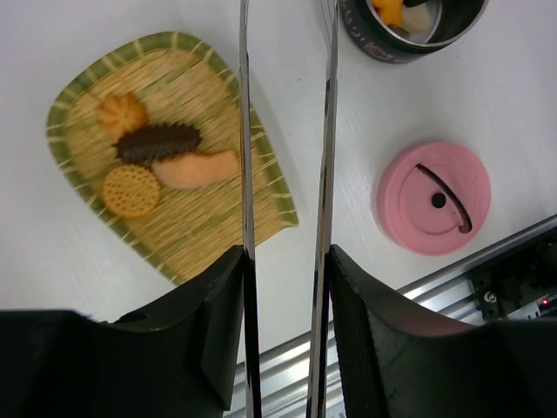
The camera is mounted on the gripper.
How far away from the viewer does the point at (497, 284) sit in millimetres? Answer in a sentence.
The depth is 390 millimeters.

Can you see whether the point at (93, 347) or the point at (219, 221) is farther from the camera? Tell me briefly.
Farther: the point at (219, 221)

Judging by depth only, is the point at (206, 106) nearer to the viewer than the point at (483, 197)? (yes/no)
yes

